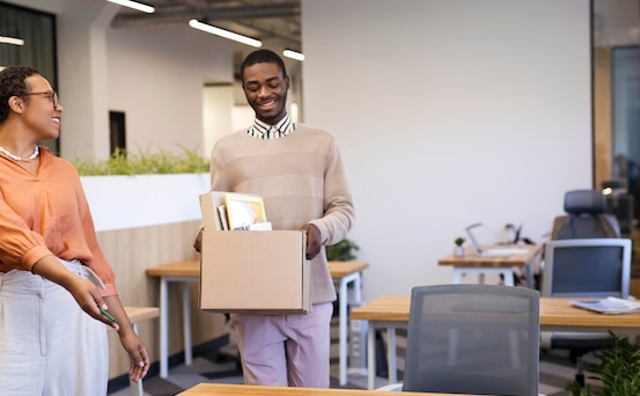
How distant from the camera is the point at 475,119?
27.5 feet

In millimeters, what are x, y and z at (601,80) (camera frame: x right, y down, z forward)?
(2464, -1029, 8350)

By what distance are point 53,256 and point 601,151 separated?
6744 millimetres

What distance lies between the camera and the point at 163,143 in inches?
517

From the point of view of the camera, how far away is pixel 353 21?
870 centimetres

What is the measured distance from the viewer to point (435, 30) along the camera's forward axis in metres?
8.47

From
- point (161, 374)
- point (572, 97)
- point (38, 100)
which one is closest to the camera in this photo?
point (38, 100)

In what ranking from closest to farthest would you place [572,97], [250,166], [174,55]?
[250,166], [572,97], [174,55]

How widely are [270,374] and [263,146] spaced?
0.72m

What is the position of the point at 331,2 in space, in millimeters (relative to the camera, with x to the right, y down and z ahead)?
(107, -1795, 8783)

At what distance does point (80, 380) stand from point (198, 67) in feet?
39.9

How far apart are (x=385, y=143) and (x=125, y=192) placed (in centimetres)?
310

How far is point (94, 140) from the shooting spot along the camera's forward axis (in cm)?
1042

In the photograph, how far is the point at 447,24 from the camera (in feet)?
27.7

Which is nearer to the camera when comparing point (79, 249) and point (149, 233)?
point (79, 249)

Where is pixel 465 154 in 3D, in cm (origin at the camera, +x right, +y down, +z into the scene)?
(128, -38, 839)

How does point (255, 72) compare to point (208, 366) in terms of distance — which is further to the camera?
point (208, 366)

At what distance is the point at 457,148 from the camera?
8.41 meters

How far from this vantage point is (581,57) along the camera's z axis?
319 inches

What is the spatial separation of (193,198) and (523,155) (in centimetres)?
298

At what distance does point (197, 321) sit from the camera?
7080 millimetres

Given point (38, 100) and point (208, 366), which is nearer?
point (38, 100)

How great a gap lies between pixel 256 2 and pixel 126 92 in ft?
6.77
